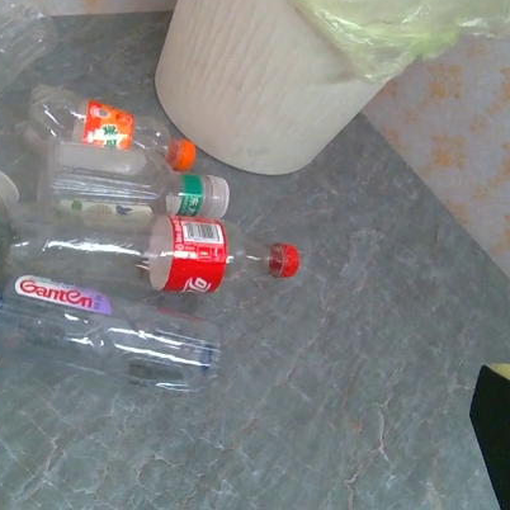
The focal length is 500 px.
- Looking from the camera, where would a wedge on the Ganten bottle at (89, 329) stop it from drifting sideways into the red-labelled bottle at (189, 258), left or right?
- right
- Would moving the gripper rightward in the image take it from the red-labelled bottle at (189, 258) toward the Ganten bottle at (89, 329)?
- no
